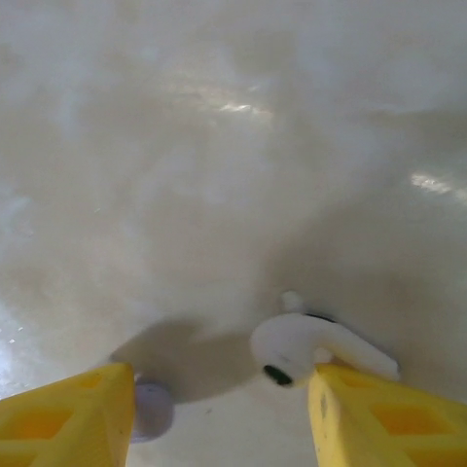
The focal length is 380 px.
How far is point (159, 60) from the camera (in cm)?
8.1
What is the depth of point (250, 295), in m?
0.09
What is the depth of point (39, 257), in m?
0.10
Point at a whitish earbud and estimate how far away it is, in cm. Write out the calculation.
Position in the image: (284, 342)
Edge pixels: (252, 352), (371, 345)
Apparent size = √((371 - 252)² + (352 - 345)²) = 119 px
True size ≈ 2.8 cm
Distance = focal length · true size / apparent size = 380 · 2.8 / 119 = 8.9 cm
